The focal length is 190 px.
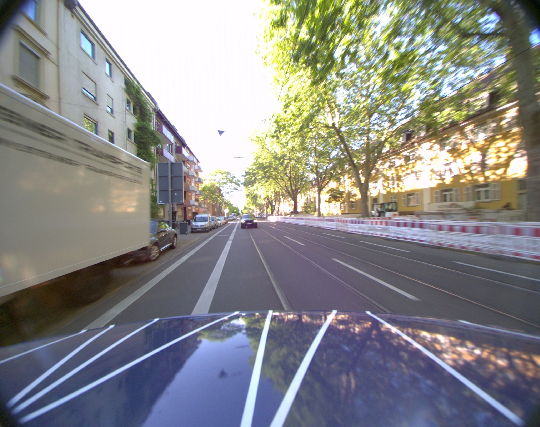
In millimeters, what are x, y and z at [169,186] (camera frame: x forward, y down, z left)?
(11155, -1700, 5979)

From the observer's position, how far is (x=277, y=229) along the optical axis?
20260 mm

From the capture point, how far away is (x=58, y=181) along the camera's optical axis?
2.83 meters

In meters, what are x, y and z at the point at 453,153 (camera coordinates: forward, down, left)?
(20.50, -6.65, -19.70)

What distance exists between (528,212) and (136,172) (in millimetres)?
13935

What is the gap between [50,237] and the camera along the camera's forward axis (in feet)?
8.89

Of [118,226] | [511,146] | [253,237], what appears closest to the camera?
[118,226]

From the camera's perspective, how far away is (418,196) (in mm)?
24633

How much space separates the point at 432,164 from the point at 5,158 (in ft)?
101

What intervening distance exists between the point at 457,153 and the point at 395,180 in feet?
28.0

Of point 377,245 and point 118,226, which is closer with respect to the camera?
point 118,226

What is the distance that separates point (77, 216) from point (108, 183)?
1.01 meters

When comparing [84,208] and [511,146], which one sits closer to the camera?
[84,208]

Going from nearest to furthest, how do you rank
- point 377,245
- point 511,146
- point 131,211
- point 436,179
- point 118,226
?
1. point 118,226
2. point 131,211
3. point 377,245
4. point 511,146
5. point 436,179

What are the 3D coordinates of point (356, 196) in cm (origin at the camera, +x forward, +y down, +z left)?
(3810, -377, -1719)

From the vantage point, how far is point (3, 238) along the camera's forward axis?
2.18 m

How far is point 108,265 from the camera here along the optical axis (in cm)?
391

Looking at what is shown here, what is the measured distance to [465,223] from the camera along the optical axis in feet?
33.1

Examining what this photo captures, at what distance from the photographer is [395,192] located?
1119 inches

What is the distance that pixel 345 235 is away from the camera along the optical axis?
14.4 metres

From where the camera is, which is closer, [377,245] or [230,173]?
[377,245]

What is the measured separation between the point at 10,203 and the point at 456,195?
29.2 metres

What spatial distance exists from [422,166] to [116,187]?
99.8 ft
